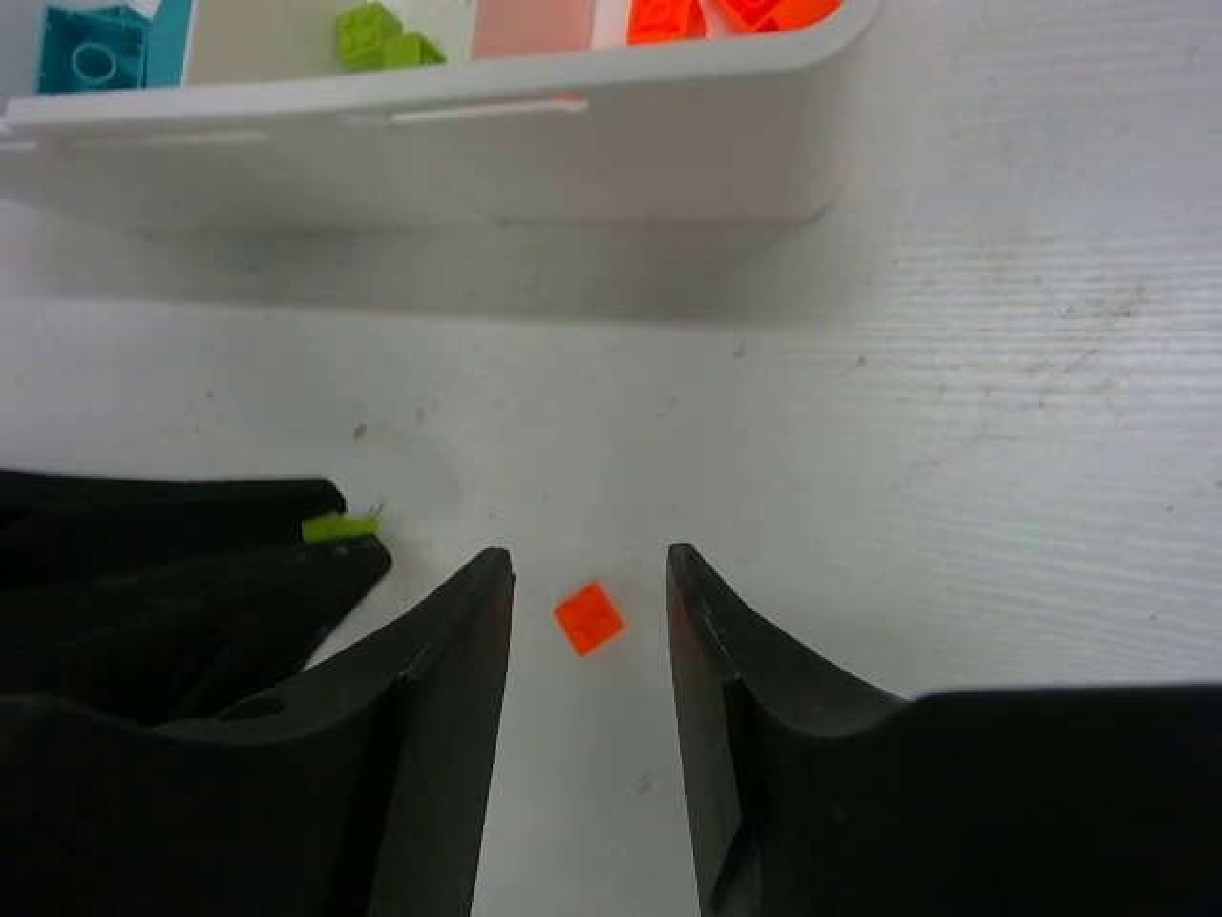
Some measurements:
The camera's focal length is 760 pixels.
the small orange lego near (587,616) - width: 16 mm
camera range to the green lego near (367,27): 236 mm
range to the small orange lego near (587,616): 219 mm
